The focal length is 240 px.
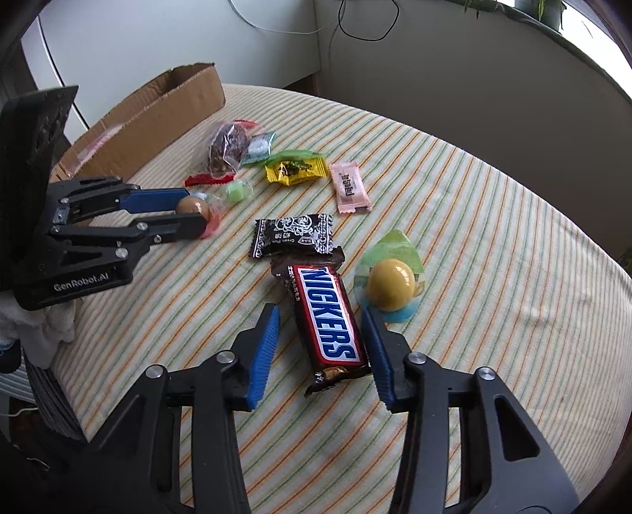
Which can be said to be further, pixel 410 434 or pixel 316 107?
pixel 316 107

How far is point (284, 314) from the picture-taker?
0.129m

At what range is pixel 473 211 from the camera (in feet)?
0.496

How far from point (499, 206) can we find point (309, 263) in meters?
0.155

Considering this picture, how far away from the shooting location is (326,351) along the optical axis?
99 mm

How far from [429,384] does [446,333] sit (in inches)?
2.58

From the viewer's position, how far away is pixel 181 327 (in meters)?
0.127

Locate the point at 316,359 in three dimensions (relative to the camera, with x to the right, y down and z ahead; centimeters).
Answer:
(-0.1, 4.8, 9.8)

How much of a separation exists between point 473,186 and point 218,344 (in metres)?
0.214

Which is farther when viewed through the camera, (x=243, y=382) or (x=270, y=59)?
(x=270, y=59)

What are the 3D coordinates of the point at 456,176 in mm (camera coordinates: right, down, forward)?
(111, -59, 168)

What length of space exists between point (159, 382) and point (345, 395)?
8.5cm

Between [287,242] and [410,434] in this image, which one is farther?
[287,242]

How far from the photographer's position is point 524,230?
139 mm

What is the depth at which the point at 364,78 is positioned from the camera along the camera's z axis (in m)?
0.533

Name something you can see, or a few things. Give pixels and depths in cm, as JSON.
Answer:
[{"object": "black packet", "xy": [294, 235], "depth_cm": 14.3}, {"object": "yellow round candy", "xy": [391, 289], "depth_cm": 11.6}, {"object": "worktop", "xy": [494, 237], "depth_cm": 13.9}, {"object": "pink packet", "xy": [350, 188], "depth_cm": 16.3}, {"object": "yellow packet", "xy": [294, 172], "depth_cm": 17.1}]

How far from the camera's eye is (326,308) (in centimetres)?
11.0

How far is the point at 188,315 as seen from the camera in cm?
13.1
